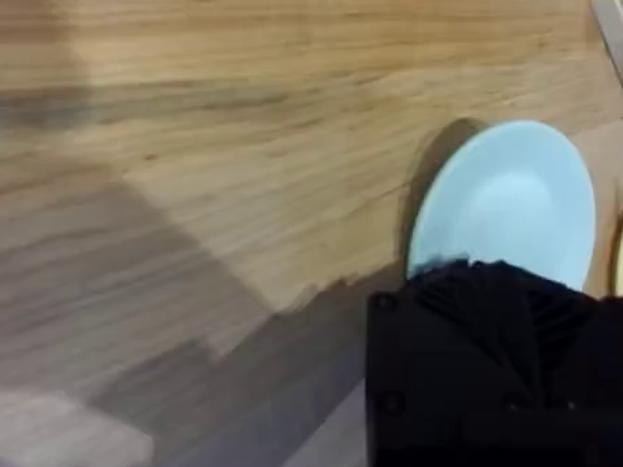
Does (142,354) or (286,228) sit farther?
(286,228)

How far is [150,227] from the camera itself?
12.1 cm

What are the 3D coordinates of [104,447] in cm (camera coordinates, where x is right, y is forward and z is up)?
(-4.7, 11.8, -4.9)

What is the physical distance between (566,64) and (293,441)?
10.45 inches

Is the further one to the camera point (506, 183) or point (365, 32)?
point (506, 183)

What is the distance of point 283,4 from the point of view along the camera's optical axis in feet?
0.465

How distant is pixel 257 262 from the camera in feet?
0.469

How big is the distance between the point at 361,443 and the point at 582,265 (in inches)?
5.02

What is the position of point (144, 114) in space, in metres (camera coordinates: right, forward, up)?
(-0.038, 0.117, 0.027)

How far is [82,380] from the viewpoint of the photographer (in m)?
0.113

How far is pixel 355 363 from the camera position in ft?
0.581

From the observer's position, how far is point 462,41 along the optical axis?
207 millimetres

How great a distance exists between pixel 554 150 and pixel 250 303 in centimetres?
14.7

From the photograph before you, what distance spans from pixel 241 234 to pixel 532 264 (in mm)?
138

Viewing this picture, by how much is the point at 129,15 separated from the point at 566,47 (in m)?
0.266

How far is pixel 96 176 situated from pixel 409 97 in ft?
0.387

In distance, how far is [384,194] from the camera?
180 millimetres

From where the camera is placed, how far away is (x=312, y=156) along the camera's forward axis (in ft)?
0.505

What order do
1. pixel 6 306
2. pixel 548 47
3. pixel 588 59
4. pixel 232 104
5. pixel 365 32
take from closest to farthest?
1. pixel 6 306
2. pixel 232 104
3. pixel 365 32
4. pixel 548 47
5. pixel 588 59

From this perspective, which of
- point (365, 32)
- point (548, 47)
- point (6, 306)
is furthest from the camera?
point (548, 47)

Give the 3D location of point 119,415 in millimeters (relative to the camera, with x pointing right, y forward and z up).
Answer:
(-44, 120, -42)

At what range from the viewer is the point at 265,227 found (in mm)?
144

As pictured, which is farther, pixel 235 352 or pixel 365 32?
pixel 365 32
